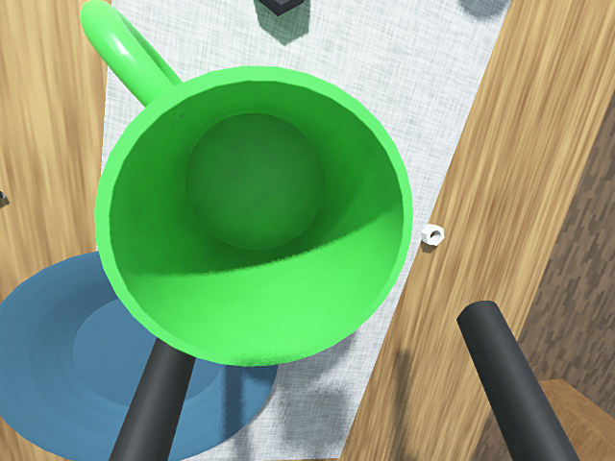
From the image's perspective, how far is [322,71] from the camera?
156mm

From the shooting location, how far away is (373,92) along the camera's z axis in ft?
0.540

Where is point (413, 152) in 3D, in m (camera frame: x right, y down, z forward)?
(0.068, -0.050, 0.181)

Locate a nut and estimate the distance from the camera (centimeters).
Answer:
(436, 235), 20.0 centimeters

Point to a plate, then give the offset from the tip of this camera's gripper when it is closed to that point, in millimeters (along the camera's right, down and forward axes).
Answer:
[98,369], offset (-142, 54, 60)

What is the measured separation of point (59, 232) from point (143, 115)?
140 millimetres

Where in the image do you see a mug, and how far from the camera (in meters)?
(245,206), 0.166 meters

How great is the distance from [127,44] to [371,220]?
0.290 ft

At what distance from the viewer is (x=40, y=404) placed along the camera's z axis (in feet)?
0.550

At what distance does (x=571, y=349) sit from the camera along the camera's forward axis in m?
1.564

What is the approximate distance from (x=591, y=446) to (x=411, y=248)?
1.942m

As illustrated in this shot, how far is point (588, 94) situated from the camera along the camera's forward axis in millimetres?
197

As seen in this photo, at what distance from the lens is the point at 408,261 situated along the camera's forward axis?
20.6cm

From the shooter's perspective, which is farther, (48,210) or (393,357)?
(393,357)

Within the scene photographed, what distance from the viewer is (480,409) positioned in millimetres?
281

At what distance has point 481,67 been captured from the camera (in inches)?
6.81

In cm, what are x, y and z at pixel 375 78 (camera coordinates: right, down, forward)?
(3.9, -8.7, 16.2)

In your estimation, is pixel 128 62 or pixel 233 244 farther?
pixel 233 244

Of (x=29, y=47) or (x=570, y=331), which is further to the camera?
(x=570, y=331)

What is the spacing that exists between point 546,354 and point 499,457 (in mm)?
769
